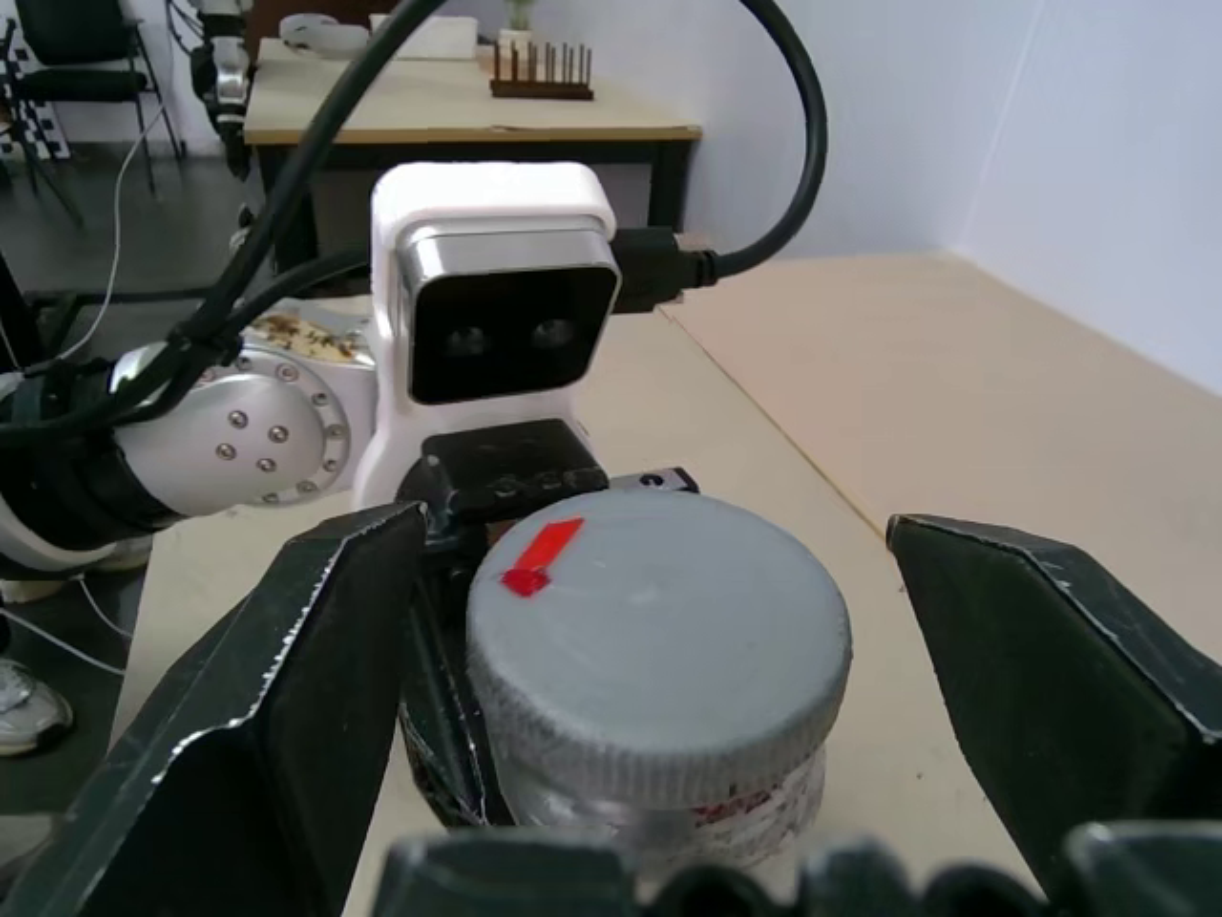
Query: The round grey ribbed lid seen at (673, 677): how wide? Roughly is fine.
Result: About 2 inches.
